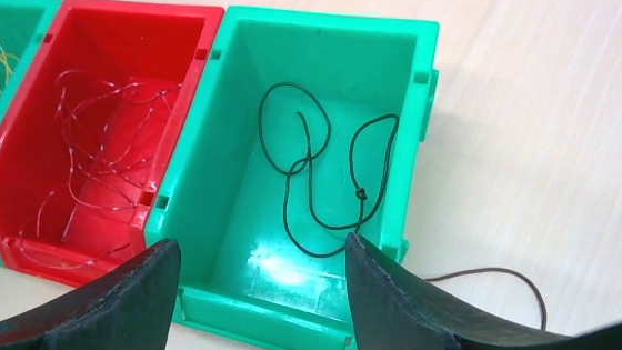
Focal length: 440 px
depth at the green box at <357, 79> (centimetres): 27
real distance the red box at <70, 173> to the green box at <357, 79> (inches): 8
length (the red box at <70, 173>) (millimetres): 178
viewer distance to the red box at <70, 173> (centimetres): 31
